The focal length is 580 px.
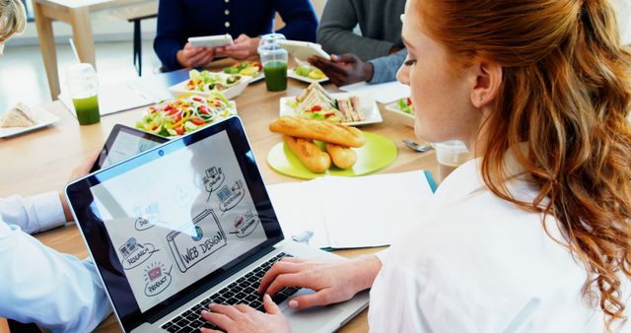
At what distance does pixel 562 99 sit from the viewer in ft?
2.06

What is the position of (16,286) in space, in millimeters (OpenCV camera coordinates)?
(-424, 170, 829)

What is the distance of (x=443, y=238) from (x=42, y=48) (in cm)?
350

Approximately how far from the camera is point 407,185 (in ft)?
4.03

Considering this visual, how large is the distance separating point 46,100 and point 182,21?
93.2 inches

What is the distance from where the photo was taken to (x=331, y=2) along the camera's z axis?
92.2 inches

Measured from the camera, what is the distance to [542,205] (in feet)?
2.12

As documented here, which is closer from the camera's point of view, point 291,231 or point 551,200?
point 551,200

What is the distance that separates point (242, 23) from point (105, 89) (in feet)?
2.76

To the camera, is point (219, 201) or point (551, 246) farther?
point (219, 201)

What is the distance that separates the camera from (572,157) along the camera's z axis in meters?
0.65

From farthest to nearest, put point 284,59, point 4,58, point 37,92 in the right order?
point 4,58
point 37,92
point 284,59

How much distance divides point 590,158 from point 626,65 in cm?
11

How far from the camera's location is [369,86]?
1.85 meters

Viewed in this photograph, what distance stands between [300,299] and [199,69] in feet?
4.76

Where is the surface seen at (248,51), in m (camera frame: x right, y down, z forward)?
(-0.24, -0.42, 2.15)

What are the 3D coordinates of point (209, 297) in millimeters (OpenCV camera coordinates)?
(-157, 194, 868)

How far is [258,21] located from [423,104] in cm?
201

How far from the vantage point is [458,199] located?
0.70 m

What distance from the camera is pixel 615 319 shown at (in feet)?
2.30

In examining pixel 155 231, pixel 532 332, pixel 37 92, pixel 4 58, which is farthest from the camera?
pixel 4 58

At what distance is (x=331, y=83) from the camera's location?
1881 millimetres

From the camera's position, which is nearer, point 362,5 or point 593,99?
point 593,99
